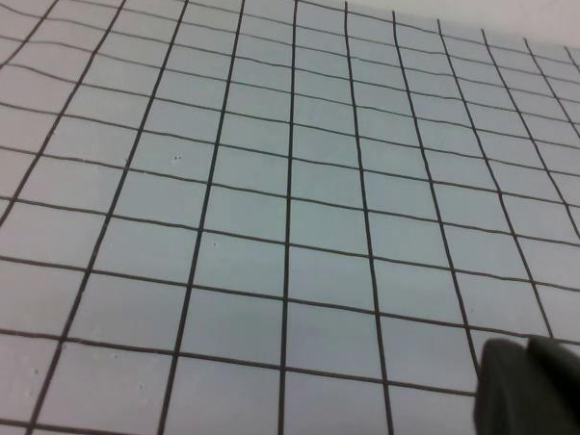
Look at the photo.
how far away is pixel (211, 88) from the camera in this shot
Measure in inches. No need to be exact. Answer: The depth is 17 inches.
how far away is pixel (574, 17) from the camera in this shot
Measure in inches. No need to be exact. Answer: The depth is 26 inches.
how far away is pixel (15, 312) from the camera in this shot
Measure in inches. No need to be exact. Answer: The depth is 11 inches.
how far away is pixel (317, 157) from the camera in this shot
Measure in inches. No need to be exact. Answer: The depth is 16 inches.
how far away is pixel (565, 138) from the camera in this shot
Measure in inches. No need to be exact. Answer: The depth is 21 inches.
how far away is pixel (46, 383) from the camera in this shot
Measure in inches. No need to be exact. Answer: The depth is 10 inches.
